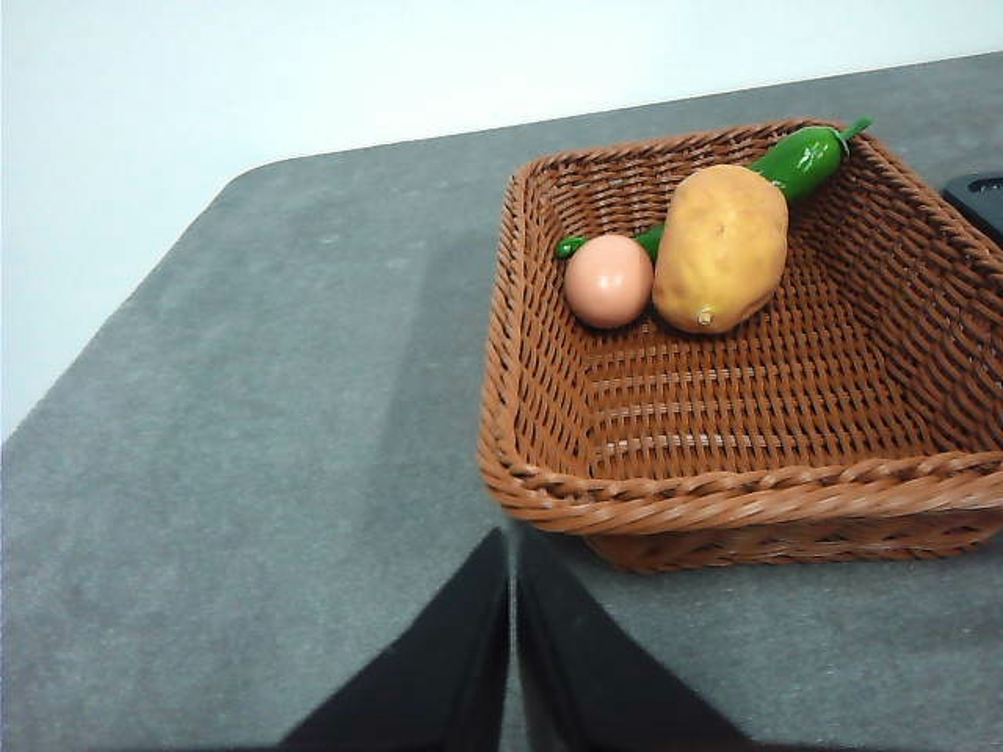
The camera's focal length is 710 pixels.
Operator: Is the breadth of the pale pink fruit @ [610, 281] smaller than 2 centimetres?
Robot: No
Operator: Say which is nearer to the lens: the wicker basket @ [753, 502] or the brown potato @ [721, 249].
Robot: wicker basket
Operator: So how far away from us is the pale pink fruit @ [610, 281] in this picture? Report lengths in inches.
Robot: 13.2
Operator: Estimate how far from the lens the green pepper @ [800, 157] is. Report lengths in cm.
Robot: 37.3
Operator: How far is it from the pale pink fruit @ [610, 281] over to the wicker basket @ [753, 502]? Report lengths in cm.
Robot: 16.5
